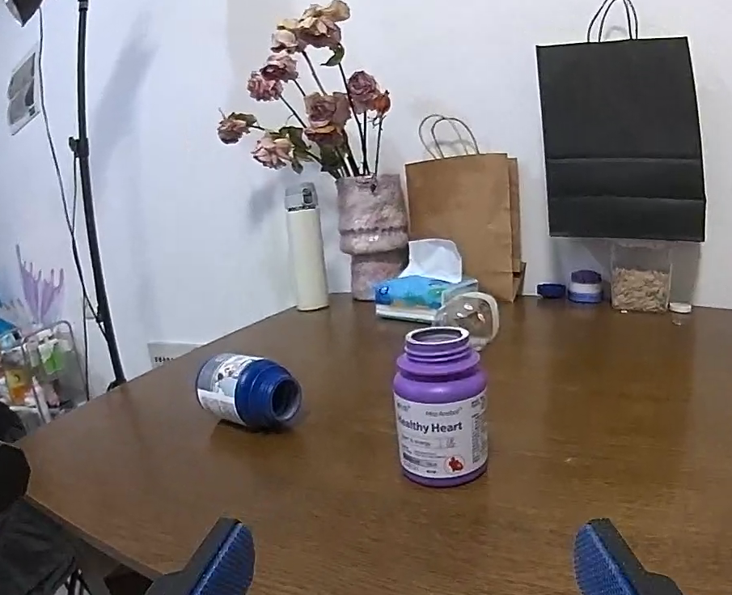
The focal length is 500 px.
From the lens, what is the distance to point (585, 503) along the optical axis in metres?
0.268

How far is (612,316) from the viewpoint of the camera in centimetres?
70.2

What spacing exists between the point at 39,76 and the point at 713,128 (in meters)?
2.259

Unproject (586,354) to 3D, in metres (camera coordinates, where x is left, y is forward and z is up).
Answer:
(-0.256, 0.538, -0.060)

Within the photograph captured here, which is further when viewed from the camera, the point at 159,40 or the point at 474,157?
the point at 159,40

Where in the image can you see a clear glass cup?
(472, 316)

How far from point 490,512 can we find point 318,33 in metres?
0.676

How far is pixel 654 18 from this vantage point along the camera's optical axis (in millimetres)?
667

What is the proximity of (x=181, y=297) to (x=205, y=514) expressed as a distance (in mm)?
1177

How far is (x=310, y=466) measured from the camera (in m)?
0.357

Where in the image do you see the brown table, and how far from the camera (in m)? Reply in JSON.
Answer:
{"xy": [665, 445], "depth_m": 0.316}

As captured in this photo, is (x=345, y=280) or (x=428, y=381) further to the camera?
(x=345, y=280)

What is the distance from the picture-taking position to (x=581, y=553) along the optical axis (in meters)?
0.097

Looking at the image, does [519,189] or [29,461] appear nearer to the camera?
[29,461]

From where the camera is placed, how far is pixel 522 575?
216 mm

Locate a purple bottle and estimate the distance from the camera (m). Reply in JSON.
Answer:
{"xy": [440, 422], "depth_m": 0.299}

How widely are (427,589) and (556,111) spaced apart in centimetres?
70.7

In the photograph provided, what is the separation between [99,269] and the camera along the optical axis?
1.008 metres

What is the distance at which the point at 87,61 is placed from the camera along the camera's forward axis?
4.699ft

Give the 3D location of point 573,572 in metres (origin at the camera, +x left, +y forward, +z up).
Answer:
(-0.106, 0.210, -0.138)

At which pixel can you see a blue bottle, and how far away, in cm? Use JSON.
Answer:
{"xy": [244, 392], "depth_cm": 41.1}
